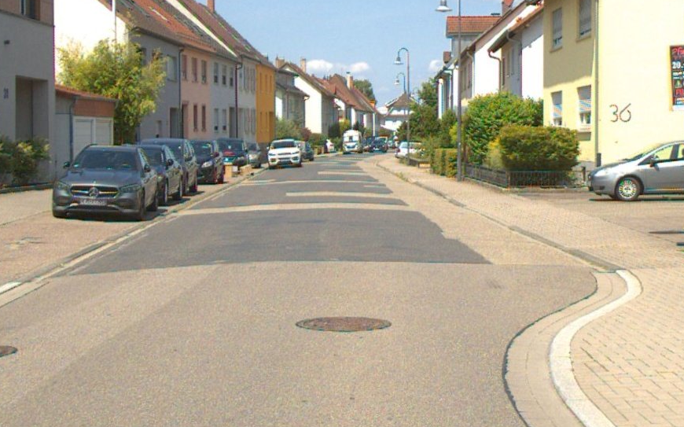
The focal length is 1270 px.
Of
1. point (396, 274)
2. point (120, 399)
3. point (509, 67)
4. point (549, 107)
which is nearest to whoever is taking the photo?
point (120, 399)

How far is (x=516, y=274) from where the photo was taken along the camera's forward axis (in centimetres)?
1466

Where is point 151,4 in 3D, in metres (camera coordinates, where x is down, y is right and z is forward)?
(-12.44, -11.91, 79.16)

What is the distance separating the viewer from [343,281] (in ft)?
46.6

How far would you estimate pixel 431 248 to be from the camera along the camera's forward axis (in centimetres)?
1832

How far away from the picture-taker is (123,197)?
2600 centimetres

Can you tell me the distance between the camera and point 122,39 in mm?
58266

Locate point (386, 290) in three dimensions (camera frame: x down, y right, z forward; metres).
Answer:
(0.76, 0.47, 13.32)

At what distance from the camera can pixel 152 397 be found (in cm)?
799

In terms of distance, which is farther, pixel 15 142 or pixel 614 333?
pixel 15 142

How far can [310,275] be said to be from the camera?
1468 centimetres

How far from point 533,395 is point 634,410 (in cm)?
80

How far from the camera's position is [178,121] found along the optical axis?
230 ft

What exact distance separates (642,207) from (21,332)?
796 inches

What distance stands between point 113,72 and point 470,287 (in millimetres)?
44948

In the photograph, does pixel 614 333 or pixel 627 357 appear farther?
pixel 614 333

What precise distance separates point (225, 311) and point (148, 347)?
212cm

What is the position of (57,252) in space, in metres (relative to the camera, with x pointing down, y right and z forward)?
(0.55, -4.33, 19.56)

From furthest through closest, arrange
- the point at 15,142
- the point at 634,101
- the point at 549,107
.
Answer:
the point at 549,107 > the point at 15,142 > the point at 634,101

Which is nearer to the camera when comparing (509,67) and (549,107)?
(549,107)

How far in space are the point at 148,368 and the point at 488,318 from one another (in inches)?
142

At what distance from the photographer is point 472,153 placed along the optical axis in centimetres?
4815

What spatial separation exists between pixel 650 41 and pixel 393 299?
26767mm
